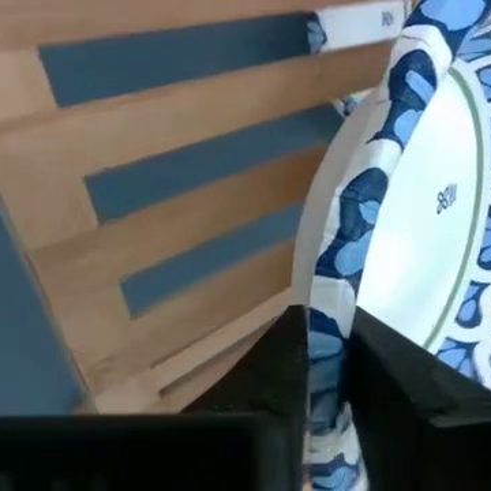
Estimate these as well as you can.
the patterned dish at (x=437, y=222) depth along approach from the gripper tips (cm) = 8
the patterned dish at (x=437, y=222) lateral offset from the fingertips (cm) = 5 right
